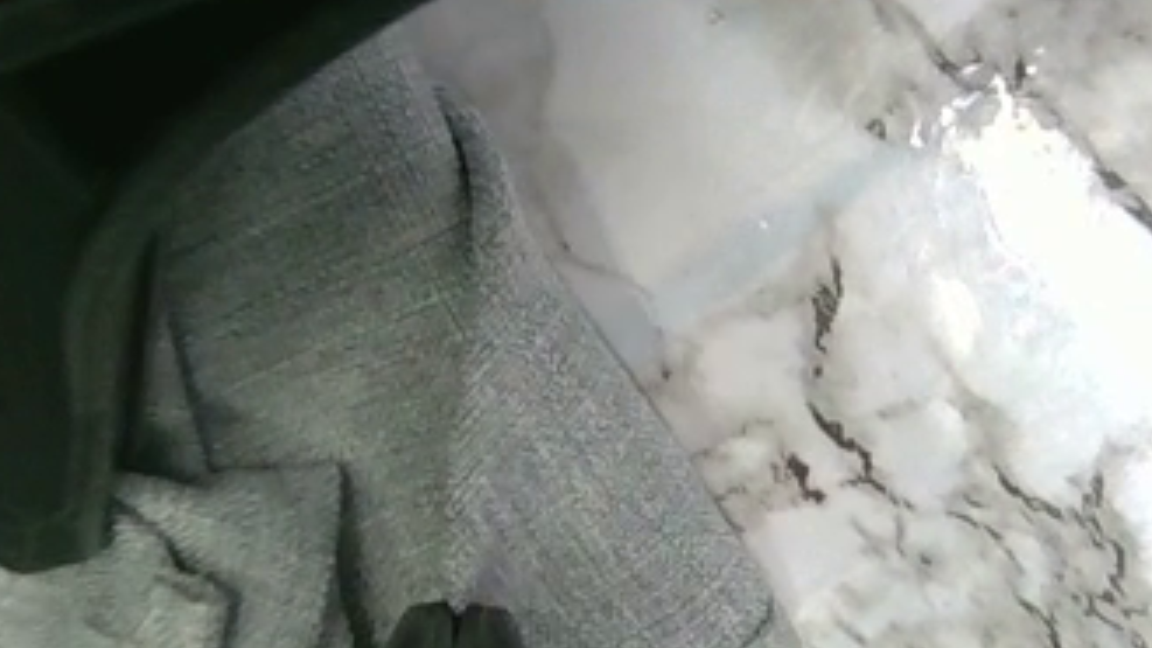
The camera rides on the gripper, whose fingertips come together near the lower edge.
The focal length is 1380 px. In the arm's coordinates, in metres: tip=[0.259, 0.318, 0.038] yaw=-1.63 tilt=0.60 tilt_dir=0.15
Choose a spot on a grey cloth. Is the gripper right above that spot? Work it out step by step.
Grey cloth: at (386, 425)
Going straight down, the gripper lands at: (496, 559)
Gap right in the image: about -0.010 m
Gap up in the image: about 0.020 m
Image right, in the arm's axes = (cos(yaw), sin(yaw)) = (cos(-1.63), sin(-1.63)) = (-0.059, -0.998)
Image up, in the arm's axes = (-sin(yaw), cos(yaw)) = (0.998, -0.059)
Move = gap right * image right + gap up * image up = -0.010 * (-0.059, -0.998) + 0.020 * (0.998, -0.059) = (0.021, 0.009) m
Goal = tip + move = (0.259, 0.318) + (0.021, 0.009) = (0.280, 0.327) m
Length of the move = sqrt(0.021^2 + 0.009^2) = 0.023 m
Lined up (within 0.02 m)? 0.023 >= 0.02, so no
